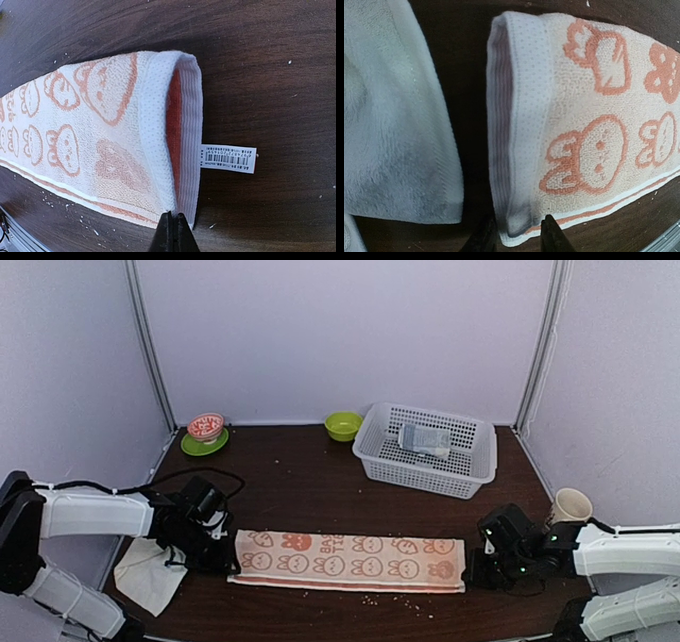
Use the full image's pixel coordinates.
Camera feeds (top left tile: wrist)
The lateral offset of the barcode tag at pixel (228, 158) from the gripper fingertips is 1.3 inches to the right.
The barcode tag at pixel (228, 158) lies ahead of the gripper tips, along the gripper axis, by 0.9 inches.
The gripper's vertical error to the barcode tag at pixel (228, 158), expressed in its own frame, is 1.1 inches up.
